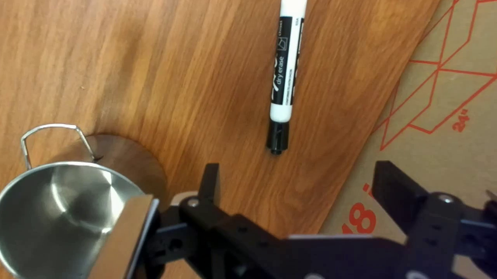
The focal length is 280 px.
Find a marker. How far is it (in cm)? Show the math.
Location: (285, 62)
Edges: (273, 75), (295, 78)
Apparent span = √((295 − 273)² + (78 − 75)²) = 22 px
Real span ≈ 1.7 cm
Depth = focal length × real span / apparent span = 280 × 1.7 / 22 = 21.6 cm
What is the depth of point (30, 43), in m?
0.19
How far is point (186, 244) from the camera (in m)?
0.11
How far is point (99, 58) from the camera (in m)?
0.20
